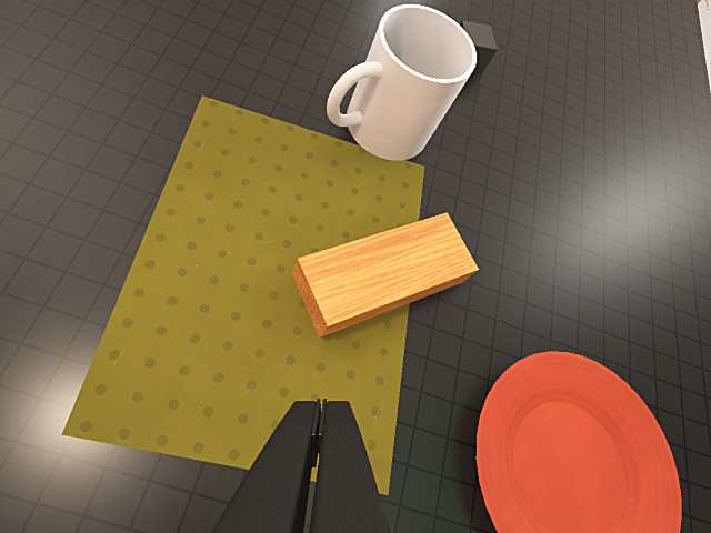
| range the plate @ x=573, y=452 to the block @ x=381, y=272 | 19.6cm |
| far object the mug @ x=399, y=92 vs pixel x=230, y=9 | pixel x=230, y=9 |
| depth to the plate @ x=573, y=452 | 36.0cm |
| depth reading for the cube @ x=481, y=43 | 48.3cm |
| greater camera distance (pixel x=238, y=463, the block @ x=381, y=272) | the block @ x=381, y=272 |
